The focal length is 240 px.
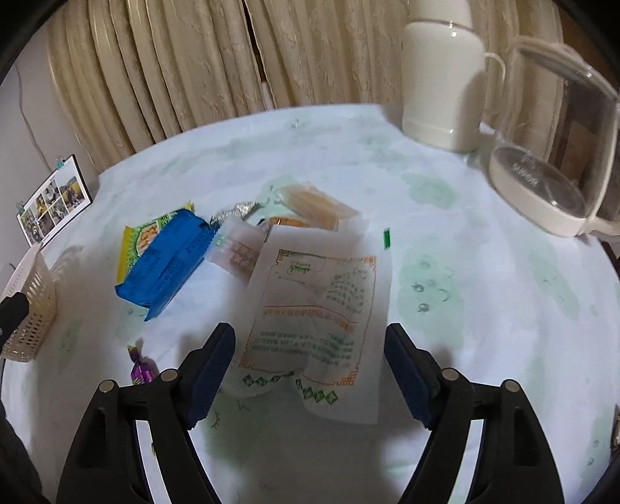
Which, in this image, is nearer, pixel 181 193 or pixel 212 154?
pixel 181 193

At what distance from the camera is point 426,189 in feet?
0.669

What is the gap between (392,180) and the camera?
0.220m

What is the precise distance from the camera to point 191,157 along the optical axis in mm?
356

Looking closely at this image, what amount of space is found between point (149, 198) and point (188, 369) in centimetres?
32.4

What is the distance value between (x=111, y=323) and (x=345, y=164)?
0.949 ft

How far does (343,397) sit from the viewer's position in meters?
0.105

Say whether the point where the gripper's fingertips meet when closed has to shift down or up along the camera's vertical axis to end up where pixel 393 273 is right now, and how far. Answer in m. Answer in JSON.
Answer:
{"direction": "up", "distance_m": 0.030}

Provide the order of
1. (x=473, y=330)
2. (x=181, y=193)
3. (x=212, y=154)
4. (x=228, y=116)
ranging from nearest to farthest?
(x=473, y=330), (x=181, y=193), (x=212, y=154), (x=228, y=116)

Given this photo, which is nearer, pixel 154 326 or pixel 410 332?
pixel 410 332

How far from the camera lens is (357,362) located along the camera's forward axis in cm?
11.4

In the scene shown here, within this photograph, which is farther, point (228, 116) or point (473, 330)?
point (228, 116)

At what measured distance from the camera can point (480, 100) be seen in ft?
0.639

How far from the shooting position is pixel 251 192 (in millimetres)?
239

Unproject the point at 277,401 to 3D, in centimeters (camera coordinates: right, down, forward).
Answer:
(-1.6, 7.2, 10.9)

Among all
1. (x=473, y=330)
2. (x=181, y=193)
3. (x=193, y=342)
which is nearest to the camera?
(x=473, y=330)

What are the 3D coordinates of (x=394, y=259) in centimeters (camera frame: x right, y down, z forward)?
(6.0, -0.3, 15.7)

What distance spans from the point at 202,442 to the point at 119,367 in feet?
0.312

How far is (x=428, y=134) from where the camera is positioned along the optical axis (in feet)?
0.840

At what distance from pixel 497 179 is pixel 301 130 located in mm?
293

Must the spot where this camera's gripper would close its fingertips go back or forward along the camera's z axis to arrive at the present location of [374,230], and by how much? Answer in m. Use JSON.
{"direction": "forward", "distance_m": 0.048}

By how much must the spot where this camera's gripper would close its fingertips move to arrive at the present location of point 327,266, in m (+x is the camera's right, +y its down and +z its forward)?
(0.011, -0.035, 0.018)

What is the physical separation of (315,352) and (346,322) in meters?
0.024

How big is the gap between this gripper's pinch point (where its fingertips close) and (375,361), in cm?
4.0

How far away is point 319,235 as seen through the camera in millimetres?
161

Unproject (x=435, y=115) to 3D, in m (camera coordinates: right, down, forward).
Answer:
(0.165, -0.192, 0.232)

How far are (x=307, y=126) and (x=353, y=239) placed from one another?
0.285m
